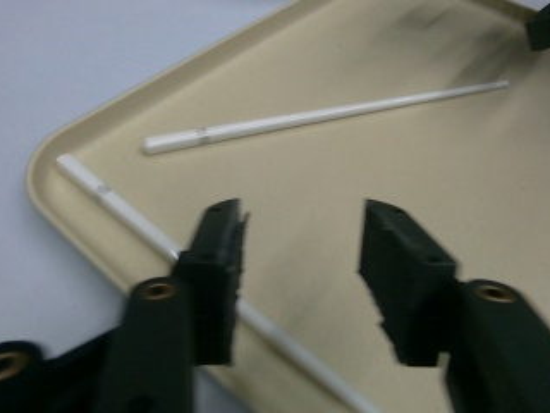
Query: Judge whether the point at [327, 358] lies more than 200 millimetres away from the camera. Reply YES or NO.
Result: NO
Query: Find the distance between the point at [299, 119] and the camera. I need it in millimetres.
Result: 216 millimetres
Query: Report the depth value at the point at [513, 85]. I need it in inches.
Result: 10.4 inches
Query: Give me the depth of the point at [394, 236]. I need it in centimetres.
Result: 8.4 centimetres
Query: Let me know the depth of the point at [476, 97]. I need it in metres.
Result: 0.252 metres
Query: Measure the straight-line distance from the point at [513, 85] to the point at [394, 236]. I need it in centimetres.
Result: 24.8 centimetres
